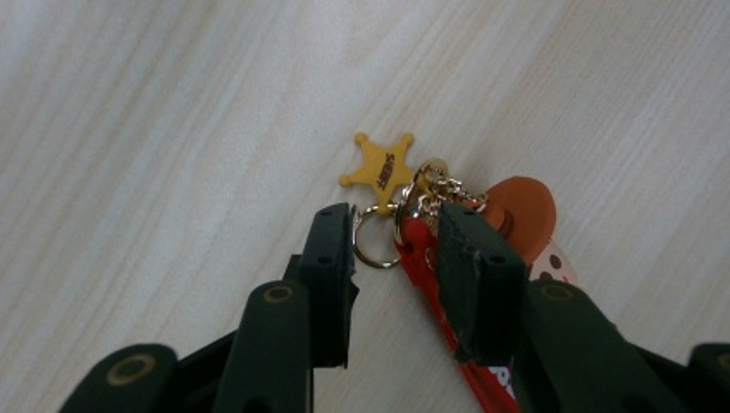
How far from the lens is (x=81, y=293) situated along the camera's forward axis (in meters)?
0.135

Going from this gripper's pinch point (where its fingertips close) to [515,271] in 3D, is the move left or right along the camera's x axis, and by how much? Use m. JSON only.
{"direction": "right", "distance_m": 0.019}

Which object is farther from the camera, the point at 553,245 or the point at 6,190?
the point at 6,190

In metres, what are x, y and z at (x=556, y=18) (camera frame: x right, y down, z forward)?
(0.067, -0.066, 0.130)

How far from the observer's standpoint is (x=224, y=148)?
0.131m

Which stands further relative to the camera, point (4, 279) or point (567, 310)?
point (4, 279)

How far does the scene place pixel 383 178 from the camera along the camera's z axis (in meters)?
0.129

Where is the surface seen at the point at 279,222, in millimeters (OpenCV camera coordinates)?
(-30, 6, 134)

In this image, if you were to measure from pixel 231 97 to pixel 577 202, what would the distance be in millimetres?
129

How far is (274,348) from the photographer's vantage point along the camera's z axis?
5.6 centimetres

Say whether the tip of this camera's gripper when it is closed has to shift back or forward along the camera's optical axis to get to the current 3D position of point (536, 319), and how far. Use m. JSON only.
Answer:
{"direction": "back", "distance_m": 0.050}

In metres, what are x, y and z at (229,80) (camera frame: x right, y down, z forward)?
(-0.047, -0.044, 0.129)

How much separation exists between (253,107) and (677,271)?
167 millimetres

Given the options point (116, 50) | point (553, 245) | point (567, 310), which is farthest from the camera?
point (116, 50)

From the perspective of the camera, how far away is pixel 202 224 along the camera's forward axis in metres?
0.133

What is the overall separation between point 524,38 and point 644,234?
85mm

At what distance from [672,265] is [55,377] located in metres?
0.233

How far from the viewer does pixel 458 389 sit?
140mm

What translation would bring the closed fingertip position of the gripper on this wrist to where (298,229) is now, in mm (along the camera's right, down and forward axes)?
(-33, 1, 20)

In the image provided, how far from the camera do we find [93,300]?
0.443ft

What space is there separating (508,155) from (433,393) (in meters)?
0.092

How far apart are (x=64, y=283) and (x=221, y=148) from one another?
7.6 centimetres

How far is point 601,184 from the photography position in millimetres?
135

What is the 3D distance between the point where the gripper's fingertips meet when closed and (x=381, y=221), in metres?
0.021

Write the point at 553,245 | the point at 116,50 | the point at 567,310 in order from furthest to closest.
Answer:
the point at 116,50
the point at 553,245
the point at 567,310

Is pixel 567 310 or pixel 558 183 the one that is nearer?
pixel 567 310

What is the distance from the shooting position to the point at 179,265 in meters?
0.134
